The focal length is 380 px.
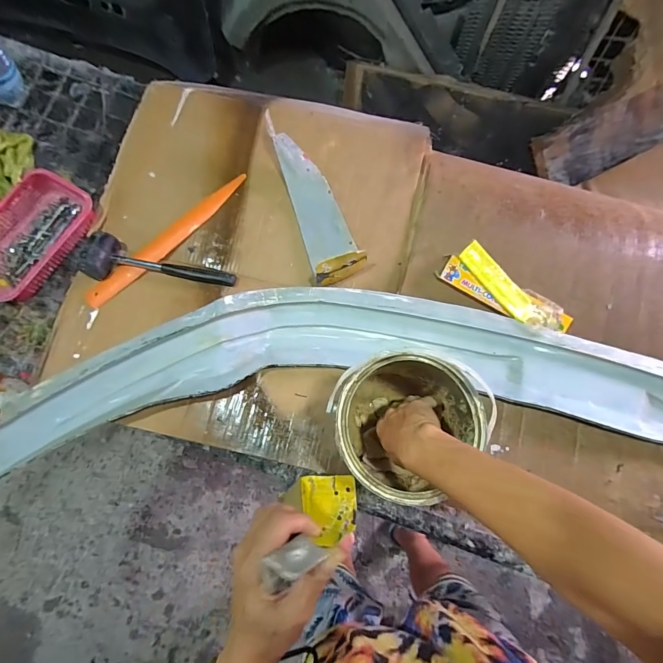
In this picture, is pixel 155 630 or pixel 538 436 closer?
pixel 538 436

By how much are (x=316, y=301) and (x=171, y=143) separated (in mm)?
421

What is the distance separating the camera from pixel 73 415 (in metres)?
0.588

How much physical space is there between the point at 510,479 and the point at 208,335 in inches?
18.52

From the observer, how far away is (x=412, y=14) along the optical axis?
1228 mm

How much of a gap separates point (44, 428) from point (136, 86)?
0.695 metres

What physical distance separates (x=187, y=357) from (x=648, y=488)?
0.731m

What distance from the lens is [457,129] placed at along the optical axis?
1.351 metres

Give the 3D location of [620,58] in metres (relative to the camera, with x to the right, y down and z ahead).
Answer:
(0.870, -0.822, 1.130)

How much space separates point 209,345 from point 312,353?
0.168m

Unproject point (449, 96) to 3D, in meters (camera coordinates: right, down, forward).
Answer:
(0.406, -0.809, 1.292)

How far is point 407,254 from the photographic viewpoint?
670 millimetres

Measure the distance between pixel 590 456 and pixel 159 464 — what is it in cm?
122.6

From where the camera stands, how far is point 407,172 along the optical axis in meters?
0.710

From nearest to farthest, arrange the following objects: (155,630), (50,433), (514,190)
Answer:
(50,433), (514,190), (155,630)

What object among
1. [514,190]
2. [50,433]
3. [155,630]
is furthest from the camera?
[155,630]

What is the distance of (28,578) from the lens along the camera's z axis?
1.197 m

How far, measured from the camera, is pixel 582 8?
106.6 cm

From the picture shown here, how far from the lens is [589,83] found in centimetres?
124.5

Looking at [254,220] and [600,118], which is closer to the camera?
[254,220]

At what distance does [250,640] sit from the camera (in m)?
0.284

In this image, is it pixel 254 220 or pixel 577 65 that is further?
pixel 577 65

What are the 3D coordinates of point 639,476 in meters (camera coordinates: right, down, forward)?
(0.464, 0.219, 0.566)
